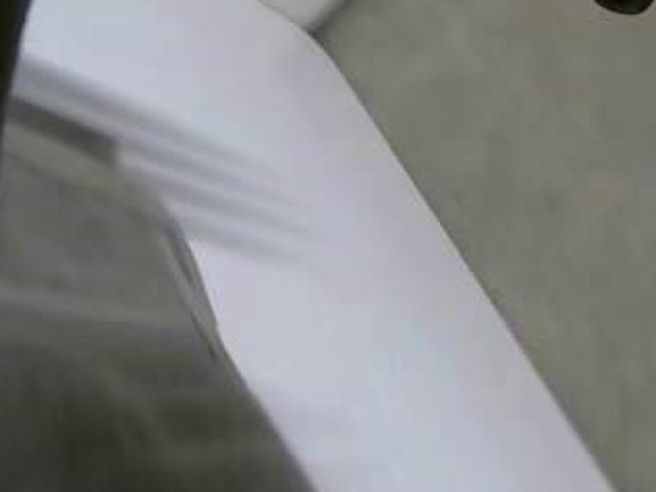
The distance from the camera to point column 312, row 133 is 69 centimetres.
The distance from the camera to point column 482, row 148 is 78 centimetres.
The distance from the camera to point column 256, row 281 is 45 centimetres.
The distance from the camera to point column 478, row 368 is 61 centimetres.
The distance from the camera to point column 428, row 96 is 83 centimetres.
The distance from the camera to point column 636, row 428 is 64 centimetres.
